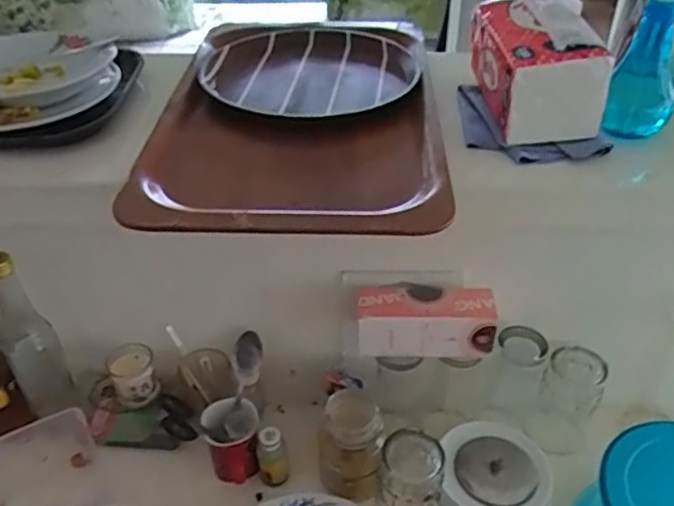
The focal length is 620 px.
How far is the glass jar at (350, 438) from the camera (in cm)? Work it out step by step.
Edges: (355, 388), (345, 498)
Actual size: about 12.8 cm
Size in the image = sqrt((355 - 345)^2 + (498 - 388)^2) = 110 px
Distance = focal length * actual size / size in the image = 620 * 12.8 / 110 = 72.1 cm
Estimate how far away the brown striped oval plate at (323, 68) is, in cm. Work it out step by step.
Edges: (197, 73), (421, 73)
Actual size: about 29.2 cm
Size in the image = 421 - 197 = 224 px
Distance = focal length * actual size / size in the image = 620 * 29.2 / 224 = 80.8 cm
